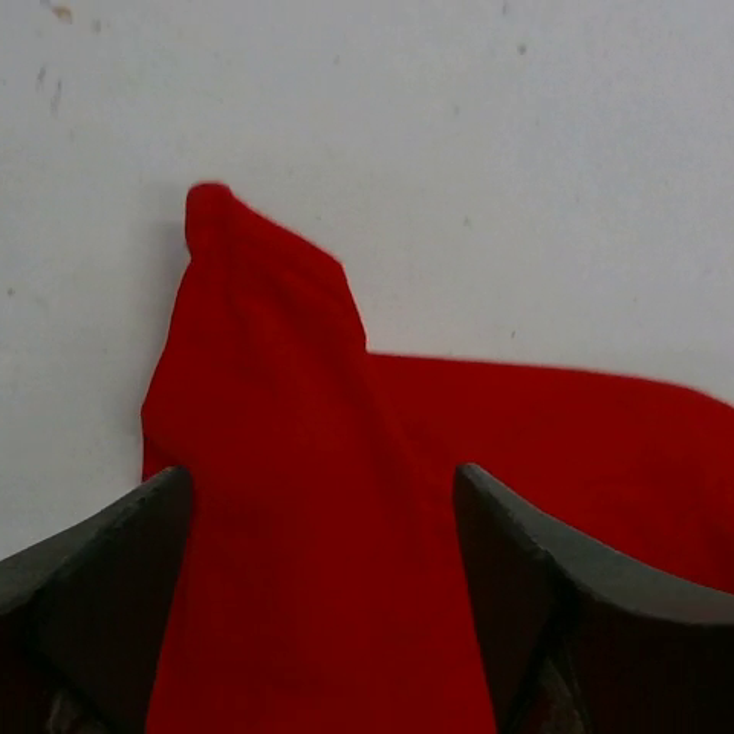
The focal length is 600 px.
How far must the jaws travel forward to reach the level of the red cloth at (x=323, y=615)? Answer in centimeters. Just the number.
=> 2
